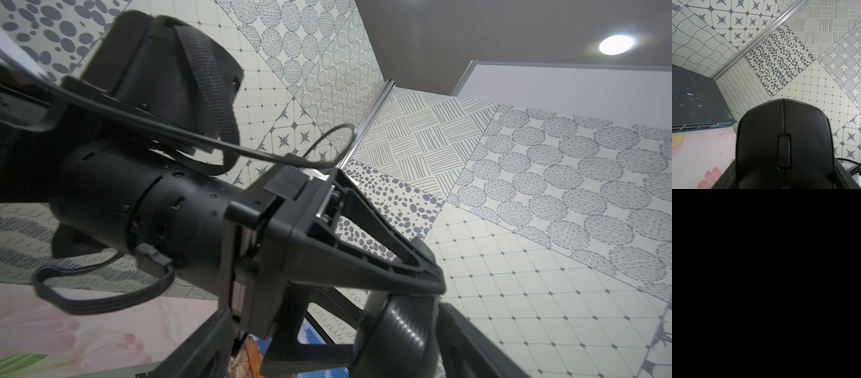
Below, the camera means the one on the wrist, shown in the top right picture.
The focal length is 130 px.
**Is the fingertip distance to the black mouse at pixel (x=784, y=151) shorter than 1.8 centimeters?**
no

